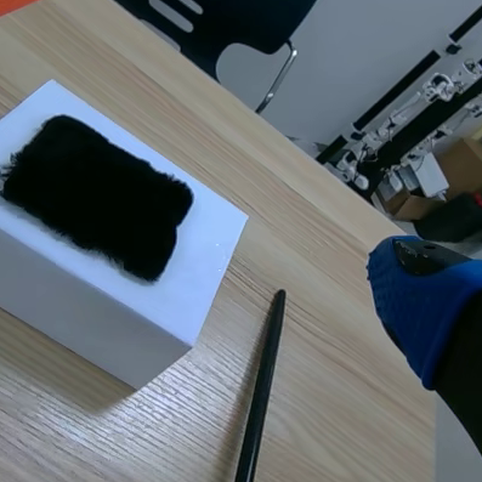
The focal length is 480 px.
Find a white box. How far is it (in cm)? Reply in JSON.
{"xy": [129, 324], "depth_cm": 24.2}
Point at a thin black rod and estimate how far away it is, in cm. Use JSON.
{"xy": [255, 421], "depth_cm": 30.2}
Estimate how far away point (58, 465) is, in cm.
24.9
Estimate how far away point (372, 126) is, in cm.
158.1
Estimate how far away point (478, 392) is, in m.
0.08
